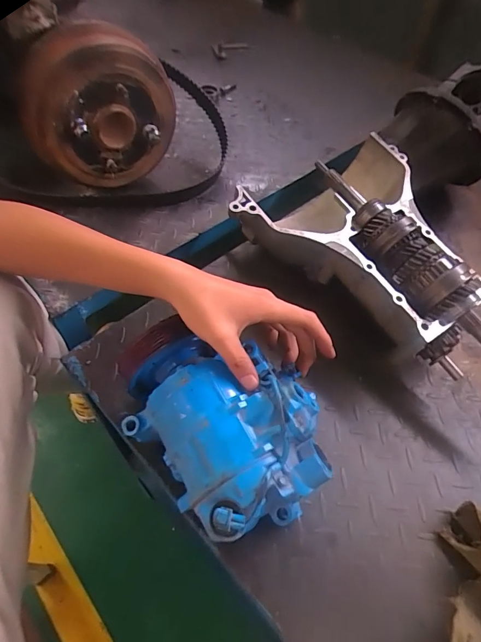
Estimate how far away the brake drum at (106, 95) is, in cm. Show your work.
Opposite edges: (98, 21), (98, 188)
True size ≈ 25.1 cm
Size in the image = 188 − 21 = 167 px
Focal length ≈ 400 px
Depth = focal length × true size ÷ size in the image = 400 × 25.1 ÷ 167 = 60.1 cm
